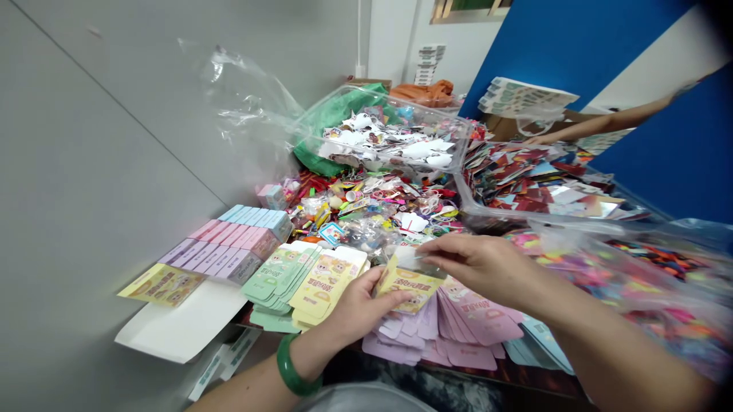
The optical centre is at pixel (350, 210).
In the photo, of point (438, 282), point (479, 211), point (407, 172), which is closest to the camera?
point (438, 282)

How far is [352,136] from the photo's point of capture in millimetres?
560

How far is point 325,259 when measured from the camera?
341 mm

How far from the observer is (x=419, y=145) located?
0.48 m

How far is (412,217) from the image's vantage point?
438mm

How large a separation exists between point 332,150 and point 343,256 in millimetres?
415

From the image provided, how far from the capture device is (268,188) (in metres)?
0.51

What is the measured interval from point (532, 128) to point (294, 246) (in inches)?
44.95

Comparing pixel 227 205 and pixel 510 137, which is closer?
pixel 227 205

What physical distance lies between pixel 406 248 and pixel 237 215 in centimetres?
37.6

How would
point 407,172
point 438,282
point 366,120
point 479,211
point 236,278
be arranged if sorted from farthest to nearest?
point 366,120, point 407,172, point 479,211, point 236,278, point 438,282

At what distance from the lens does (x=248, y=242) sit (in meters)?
0.34

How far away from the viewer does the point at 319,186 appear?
60.7 centimetres

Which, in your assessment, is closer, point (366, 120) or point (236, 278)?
point (236, 278)

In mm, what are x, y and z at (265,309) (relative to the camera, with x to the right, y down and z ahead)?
(-151, 235, 320)

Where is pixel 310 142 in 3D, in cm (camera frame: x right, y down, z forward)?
(-12.4, -28.5, 56.5)

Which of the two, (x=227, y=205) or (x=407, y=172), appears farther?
(x=407, y=172)

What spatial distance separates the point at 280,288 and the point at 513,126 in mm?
1234

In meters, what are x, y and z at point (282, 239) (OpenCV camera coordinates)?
(-0.160, 0.089, 0.424)

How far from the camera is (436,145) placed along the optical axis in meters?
0.49

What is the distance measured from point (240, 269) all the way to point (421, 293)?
29.4cm

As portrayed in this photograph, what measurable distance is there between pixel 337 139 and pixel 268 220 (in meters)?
0.40

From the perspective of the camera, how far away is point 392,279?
228 millimetres
